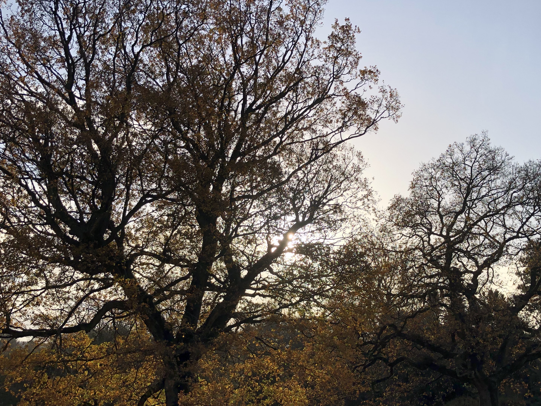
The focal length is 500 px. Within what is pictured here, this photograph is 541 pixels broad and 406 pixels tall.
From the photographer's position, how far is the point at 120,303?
1542 centimetres

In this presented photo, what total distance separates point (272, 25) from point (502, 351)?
16.9m

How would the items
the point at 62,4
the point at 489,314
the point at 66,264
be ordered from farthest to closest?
the point at 489,314
the point at 62,4
the point at 66,264

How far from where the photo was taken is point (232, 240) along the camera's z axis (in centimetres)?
1630

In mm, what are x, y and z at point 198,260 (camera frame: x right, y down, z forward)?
(-2284, 1847, 16200)

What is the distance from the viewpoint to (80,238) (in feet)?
49.5

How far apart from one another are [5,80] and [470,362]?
2114 centimetres

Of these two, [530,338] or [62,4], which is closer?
[62,4]

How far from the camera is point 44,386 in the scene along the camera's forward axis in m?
15.1

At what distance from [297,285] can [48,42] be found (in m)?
11.3

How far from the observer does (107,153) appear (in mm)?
14846

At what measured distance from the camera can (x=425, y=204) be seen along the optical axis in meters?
23.6

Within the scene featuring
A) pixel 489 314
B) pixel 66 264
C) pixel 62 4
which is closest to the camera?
pixel 66 264

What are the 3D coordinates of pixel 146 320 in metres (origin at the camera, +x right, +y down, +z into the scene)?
(-3.97, 3.79, 16.20)

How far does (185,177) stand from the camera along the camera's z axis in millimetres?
15401

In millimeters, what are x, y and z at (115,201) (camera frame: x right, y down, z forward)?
(-4839, -34, 16013)

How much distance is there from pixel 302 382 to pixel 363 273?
207 inches

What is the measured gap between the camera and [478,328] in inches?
813

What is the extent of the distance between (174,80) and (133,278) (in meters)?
6.94

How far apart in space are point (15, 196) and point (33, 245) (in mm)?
2136

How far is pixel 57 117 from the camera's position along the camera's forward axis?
52.4ft

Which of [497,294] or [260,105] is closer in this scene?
[260,105]

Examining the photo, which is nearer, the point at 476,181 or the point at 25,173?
the point at 25,173
